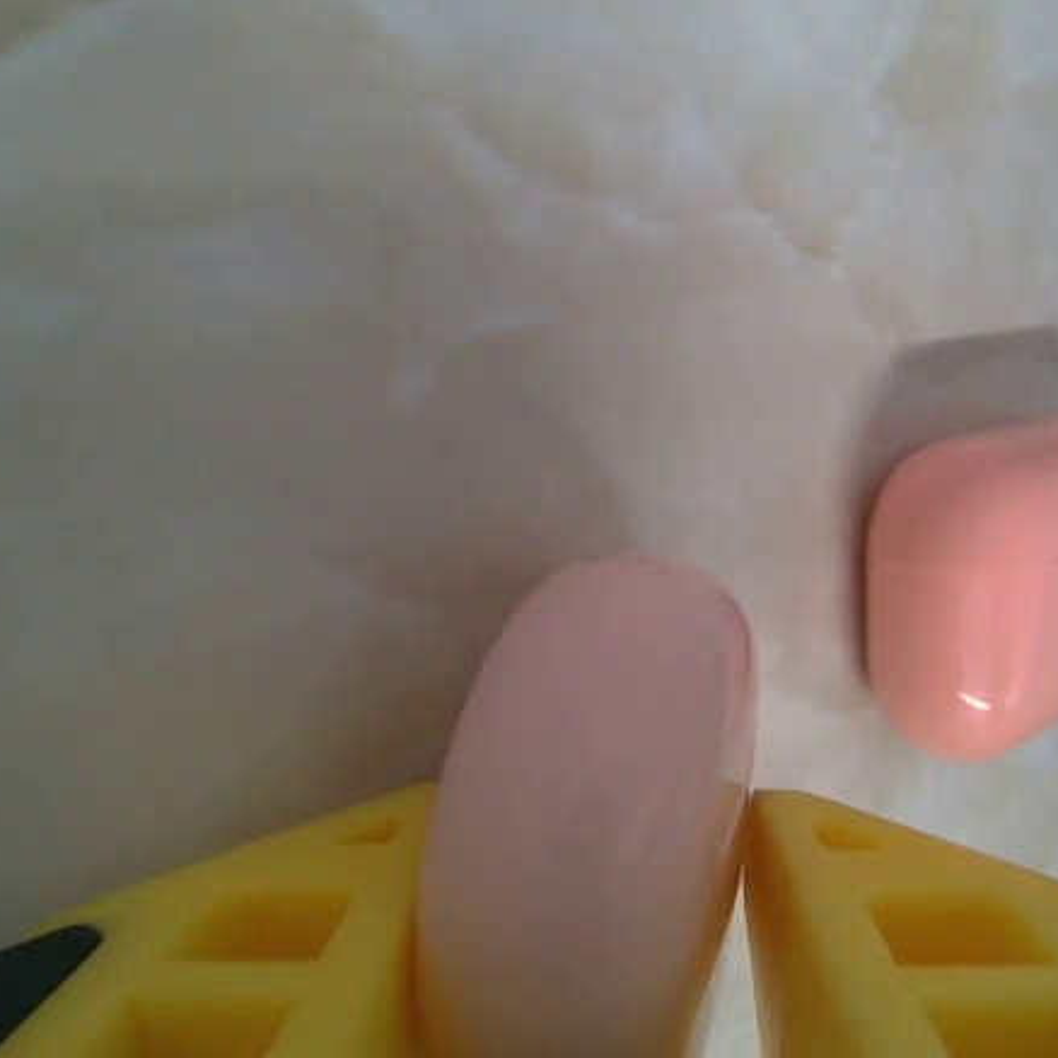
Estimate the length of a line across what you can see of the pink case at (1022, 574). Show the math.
Actual size: about 4.3 cm
Edge pixels: (1022, 423), (1022, 740)
Apparent size = 740 - 423 = 317 px
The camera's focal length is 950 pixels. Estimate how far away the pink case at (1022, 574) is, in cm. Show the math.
Distance from the camera = focal length * actual size / apparent size = 950 * 4.3 / 317 = 12.9 cm
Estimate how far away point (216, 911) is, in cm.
6.4
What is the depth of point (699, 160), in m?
0.104
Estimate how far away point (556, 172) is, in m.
0.093
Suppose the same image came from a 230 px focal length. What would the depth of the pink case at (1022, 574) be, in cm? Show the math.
Distance from the camera = focal length * actual size / apparent size = 230 * 4.3 / 317 = 3.1 cm
